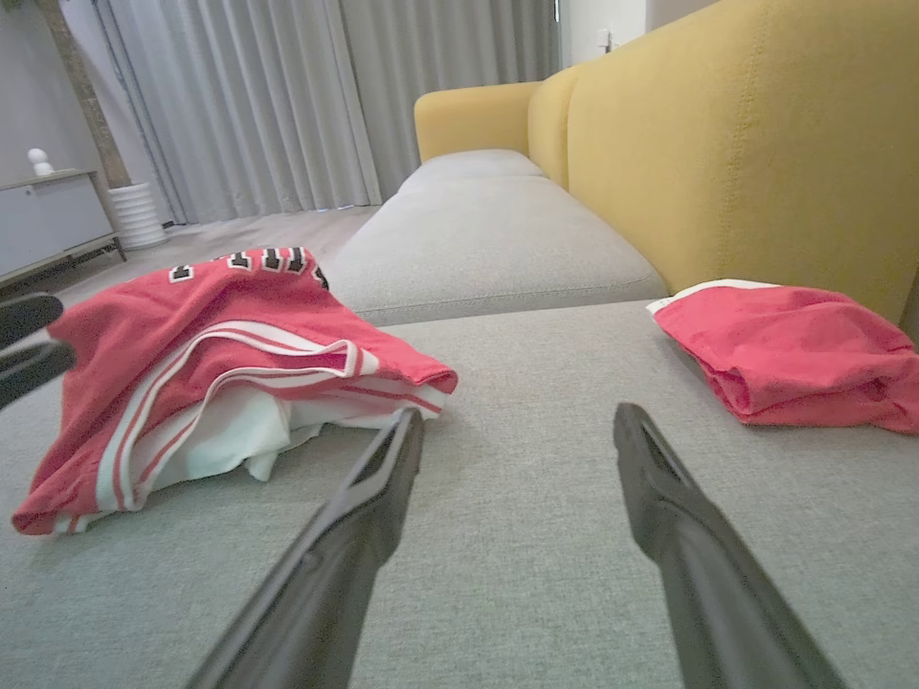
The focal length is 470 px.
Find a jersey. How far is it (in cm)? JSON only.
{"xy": [214, 363], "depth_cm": 25.2}
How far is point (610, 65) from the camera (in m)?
1.034
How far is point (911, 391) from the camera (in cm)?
26.0
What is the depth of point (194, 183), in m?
3.418
